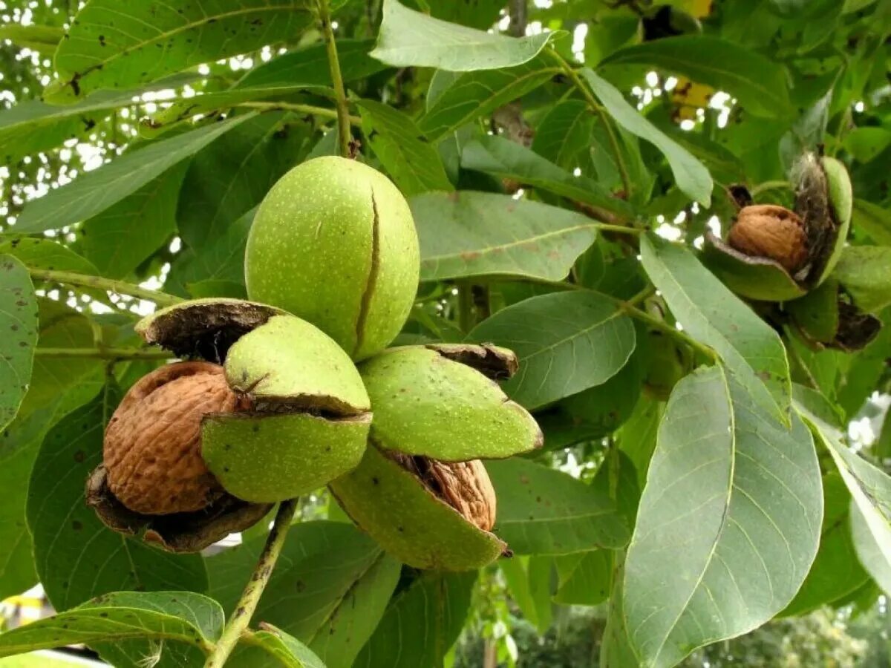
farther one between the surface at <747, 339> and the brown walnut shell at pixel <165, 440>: surface at <747, 339>
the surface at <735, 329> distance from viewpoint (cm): 40.1
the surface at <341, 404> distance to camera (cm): 31.9
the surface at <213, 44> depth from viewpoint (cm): 43.8
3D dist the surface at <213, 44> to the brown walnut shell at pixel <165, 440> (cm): 15.9
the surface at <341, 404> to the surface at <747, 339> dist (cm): 13.8
